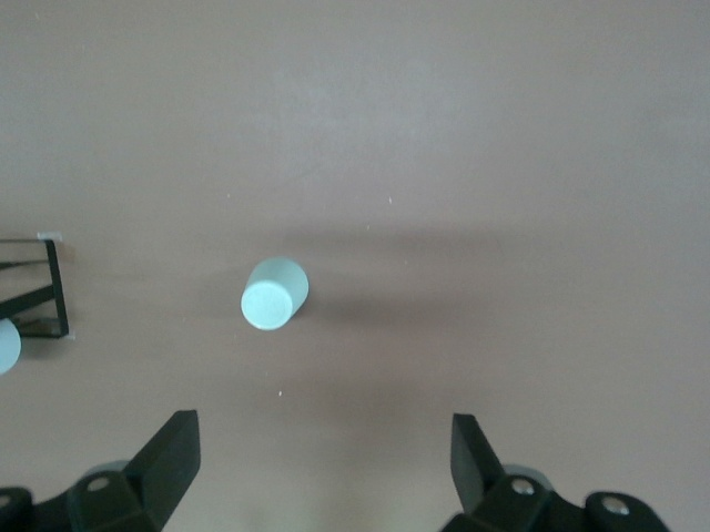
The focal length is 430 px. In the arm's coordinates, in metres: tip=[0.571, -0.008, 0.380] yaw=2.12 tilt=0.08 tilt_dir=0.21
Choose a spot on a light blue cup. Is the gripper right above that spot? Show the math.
Light blue cup: pixel (277, 285)
Going straight down, the gripper lands at: (354, 256)
Gap right in the image ~ -0.081 m
Gap up in the image ~ -0.017 m
Image right, in the arm's axes = (cos(yaw), sin(yaw)) = (cos(2.12), sin(2.12)) = (-0.522, 0.853)
Image up, in the arm's axes = (-sin(yaw), cos(yaw)) = (-0.853, -0.522)
Move = gap right * image right + gap up * image up = -0.081 * (-0.522, 0.853) + (-0.017) * (-0.853, -0.522) = (0.057, -0.060) m
Goal = tip + move = (0.571, -0.008) + (0.057, -0.060) = (0.628, -0.068) m
Distance to move = sqrt(0.057**2 + (-0.060)**2) = 0.083 m
Lined up (within 0.02 m)? 0.083 >= 0.02, so no
